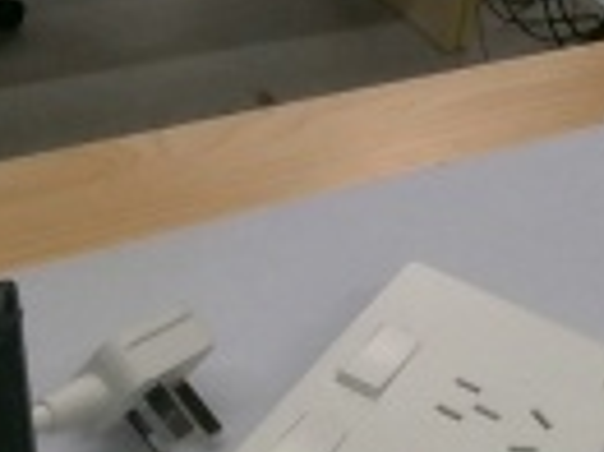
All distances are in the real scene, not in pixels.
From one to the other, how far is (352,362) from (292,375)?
0.038m

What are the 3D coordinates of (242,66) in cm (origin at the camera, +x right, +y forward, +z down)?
(-10.2, 176.5, -27.6)

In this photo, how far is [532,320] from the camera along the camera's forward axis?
0.315 metres

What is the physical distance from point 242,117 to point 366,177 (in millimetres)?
72

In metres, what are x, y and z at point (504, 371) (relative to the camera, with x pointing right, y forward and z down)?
(0.061, 0.297, 0.044)

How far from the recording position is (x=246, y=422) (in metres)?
0.307

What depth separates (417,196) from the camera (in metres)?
0.407

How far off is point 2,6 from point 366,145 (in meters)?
1.473

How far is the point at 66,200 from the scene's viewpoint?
1.395 ft

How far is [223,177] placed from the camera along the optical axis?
44.6 cm

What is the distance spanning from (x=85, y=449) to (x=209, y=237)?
0.349ft

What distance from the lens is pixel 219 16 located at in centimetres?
190.6

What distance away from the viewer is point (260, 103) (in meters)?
1.667

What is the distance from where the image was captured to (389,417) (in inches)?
11.01

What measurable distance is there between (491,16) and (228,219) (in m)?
1.584

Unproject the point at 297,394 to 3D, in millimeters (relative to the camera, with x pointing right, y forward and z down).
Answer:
(-1, 285, 48)

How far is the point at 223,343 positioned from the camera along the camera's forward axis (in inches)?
13.18
